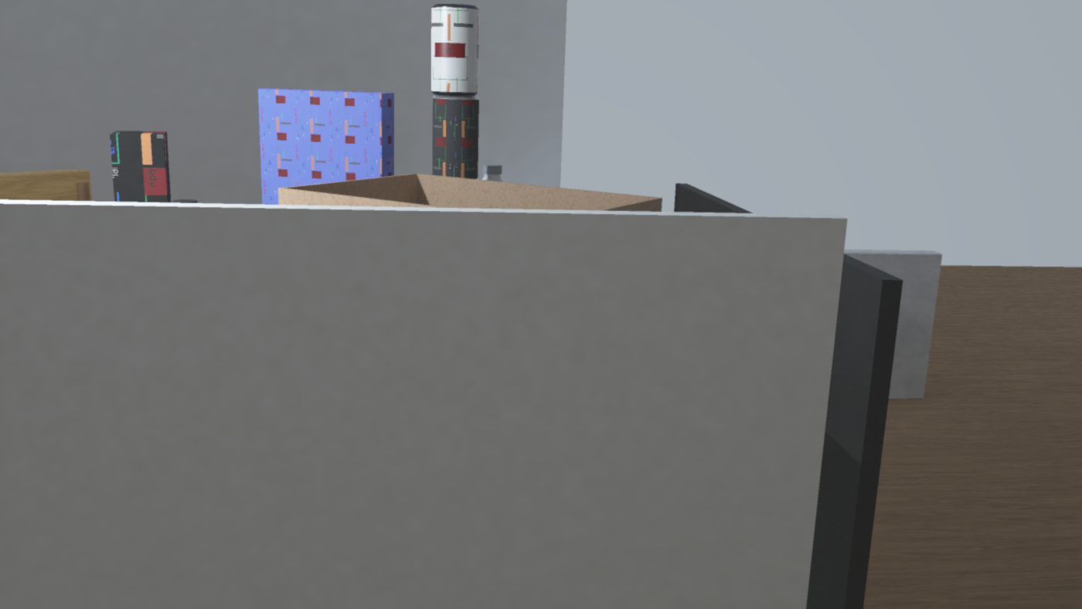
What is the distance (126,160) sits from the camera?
4.216 ft

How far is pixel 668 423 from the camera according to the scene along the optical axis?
81.1 centimetres

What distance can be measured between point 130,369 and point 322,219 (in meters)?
0.194

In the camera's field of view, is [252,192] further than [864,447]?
Yes

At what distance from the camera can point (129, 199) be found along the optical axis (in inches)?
51.09

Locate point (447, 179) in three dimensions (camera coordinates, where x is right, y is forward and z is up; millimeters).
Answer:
(-130, 1318, 172)

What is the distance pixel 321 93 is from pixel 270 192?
16.9 centimetres

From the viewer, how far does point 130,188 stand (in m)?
1.295

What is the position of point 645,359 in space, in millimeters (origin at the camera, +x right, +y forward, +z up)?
(87, 796, -46)

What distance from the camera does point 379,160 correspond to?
1376 mm

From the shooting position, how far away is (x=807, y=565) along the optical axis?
0.856 metres

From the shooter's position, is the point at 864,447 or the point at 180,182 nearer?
the point at 864,447

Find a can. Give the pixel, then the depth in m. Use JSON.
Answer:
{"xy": [454, 49], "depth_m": 1.310}

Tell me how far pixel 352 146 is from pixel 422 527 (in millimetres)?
726

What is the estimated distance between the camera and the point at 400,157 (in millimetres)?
5780

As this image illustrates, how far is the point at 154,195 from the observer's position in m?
1.306

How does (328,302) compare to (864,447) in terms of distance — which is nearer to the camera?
(328,302)

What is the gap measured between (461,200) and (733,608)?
2.219 ft
